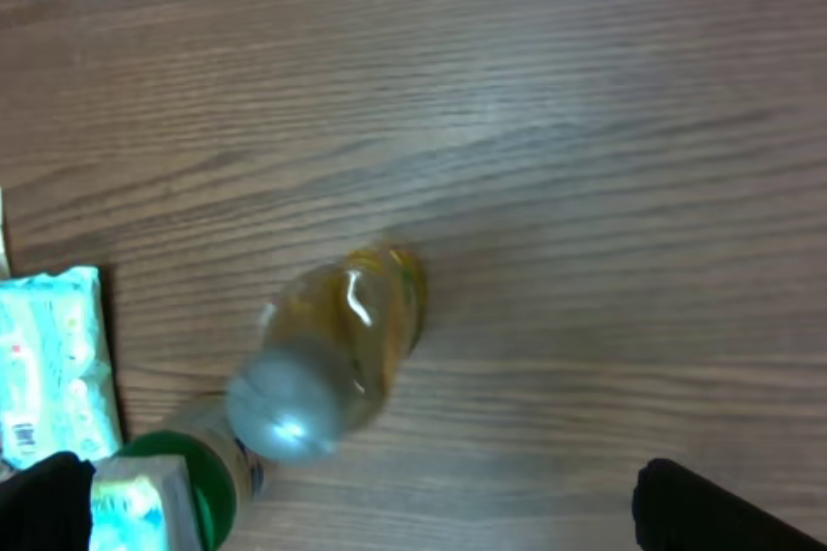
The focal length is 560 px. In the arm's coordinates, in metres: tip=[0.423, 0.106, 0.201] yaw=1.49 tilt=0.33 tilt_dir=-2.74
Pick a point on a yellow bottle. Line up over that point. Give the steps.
Yellow bottle: at (310, 387)
Where the gripper would land: (439, 294)
Offset right in the picture ≈ -0.023 m
Offset up in the picture ≈ 0.002 m
Picture right, in the arm's axes = (cos(yaw), sin(yaw)) = (cos(1.49), sin(1.49)) = (0.081, 0.997)
Picture up, in the arm's axes = (-sin(yaw), cos(yaw)) = (-0.997, 0.081)
Move = offset right × picture right + offset up × picture up = -0.023 × (0.081, 0.997) + 0.002 × (-0.997, 0.081) = (-0.004, -0.023) m
New position = tip + move = (0.423, 0.106) + (-0.004, -0.023) = (0.419, 0.083) m
Length of the move = √((-0.004)² + (-0.023)²) = 0.023 m
Lined up to begin with (within 0.02 m)? 0.023 ≥ 0.02, so no
